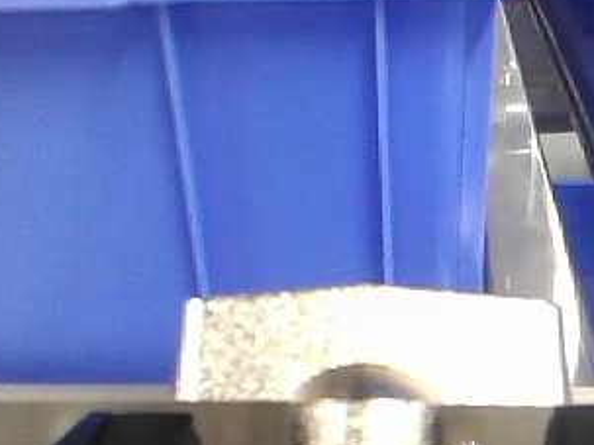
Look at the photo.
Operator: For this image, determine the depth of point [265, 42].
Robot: It's roughly 0.30 m from the lens.
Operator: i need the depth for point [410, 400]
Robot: Roughly 0.11 m from the viewpoint.
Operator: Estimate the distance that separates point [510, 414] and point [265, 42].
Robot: roughly 0.21 m
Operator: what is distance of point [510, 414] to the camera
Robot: Maybe 0.11 m.
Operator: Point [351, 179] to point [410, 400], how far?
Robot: The distance is about 0.22 m.
